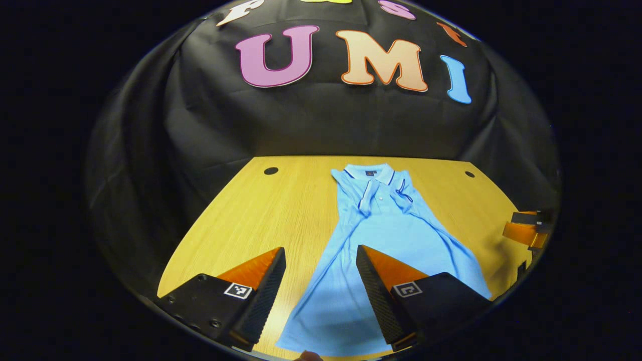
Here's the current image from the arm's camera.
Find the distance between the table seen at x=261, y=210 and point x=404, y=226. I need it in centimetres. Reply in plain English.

As the crow flies, the table seen at x=261, y=210 to point x=404, y=226 is 32.6 cm.

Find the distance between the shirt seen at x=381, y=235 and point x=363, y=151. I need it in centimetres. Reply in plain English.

As the crow flies, the shirt seen at x=381, y=235 to point x=363, y=151 is 41.1 cm.

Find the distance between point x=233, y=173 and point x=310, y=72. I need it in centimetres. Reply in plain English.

As the crow flies, point x=233, y=173 to point x=310, y=72 is 57.2 cm.

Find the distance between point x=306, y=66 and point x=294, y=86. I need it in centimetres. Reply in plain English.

As the crow flies, point x=306, y=66 to point x=294, y=86 is 9.4 cm.

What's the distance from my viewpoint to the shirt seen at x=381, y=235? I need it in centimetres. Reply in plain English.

The shirt seen at x=381, y=235 appears at a camera distance of 27.8 cm.

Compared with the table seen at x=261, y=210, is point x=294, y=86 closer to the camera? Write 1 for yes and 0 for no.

0

